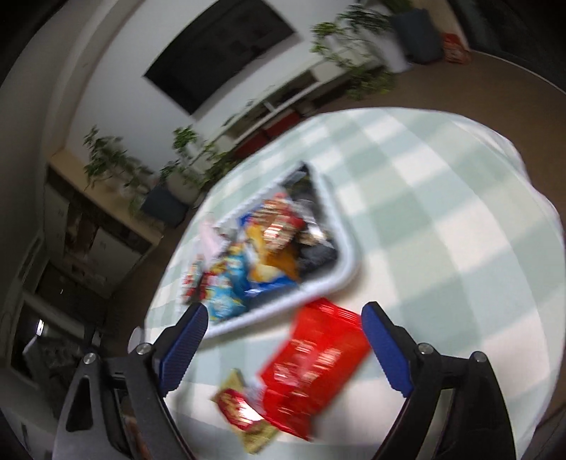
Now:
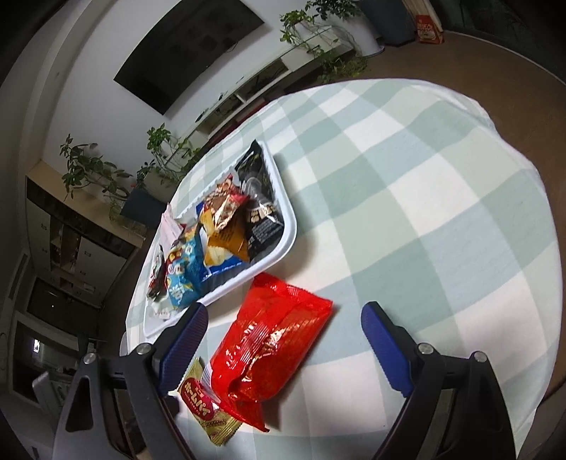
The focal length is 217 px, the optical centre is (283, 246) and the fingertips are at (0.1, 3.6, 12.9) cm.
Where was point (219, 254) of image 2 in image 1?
[268, 271]
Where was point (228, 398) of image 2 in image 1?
[277, 411]
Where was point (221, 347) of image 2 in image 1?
[269, 363]
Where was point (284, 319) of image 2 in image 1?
[336, 340]
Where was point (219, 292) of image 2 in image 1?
[272, 310]
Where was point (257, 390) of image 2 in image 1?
[309, 404]
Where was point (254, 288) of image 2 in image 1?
[307, 309]
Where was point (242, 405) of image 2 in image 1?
[292, 418]
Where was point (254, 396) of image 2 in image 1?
[303, 410]
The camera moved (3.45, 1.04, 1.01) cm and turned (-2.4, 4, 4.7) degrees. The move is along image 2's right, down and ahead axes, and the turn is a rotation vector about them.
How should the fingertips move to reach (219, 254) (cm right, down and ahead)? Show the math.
In image 1: (268, 271)
Lens distortion: small
With the camera's turn undone = (268, 271) rotated by (2.4, -4, -4.7) degrees = (255, 264)
Disparity in x = 255 - 219 = 36 px
Pixels from centre = 255 - 283 = -28 px
Depth = (focal length * move right - pixels from centre * move ahead) / disparity = (217 * 3.45 - (-28) * 1.01) / 36 = (748.65 - (-28.28)) / 36 = 776.93 / 36 = 21.6 cm
Right of the camera = (x - centre x) * depth / focal length = (219 - 283) * 21.6 / 217 = -6.4 cm
Down from the camera = (y - centre y) * depth / focal length = (254 - 246) * 21.6 / 217 = 0.8 cm
Offset = (right, down, depth) - fingertips = (-6.4, 0.8, 21.6) - (0.1, 3.6, 12.9) = (-6.5, -2.8, 8.7) cm
Between the fingers? no
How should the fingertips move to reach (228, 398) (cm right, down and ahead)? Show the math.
In image 1: (277, 411)
Lens distortion: too large to triangulate
Depth: about 11.5 cm
Right of the camera: about -3.7 cm
Down from the camera: about 10.1 cm
Offset = (right, down, depth) - fingertips = (-3.7, 10.1, 11.5) - (0.1, 3.6, 12.9) = (-3.8, 6.5, -1.4) cm
Between the fingers? no
